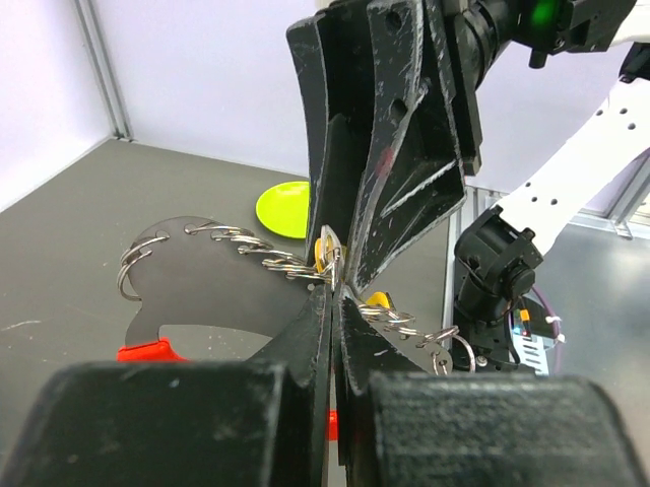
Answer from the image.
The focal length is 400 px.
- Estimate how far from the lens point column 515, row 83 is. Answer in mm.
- The depth is 640 mm.
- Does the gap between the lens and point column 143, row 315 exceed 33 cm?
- Nope.
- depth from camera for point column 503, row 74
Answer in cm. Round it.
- Point column 503, row 74 sits about 64 cm away.
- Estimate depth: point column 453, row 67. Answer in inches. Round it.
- I'd say 7 in.
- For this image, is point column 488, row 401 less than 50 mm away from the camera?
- Yep.
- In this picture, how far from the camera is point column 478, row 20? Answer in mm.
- Around 195 mm.
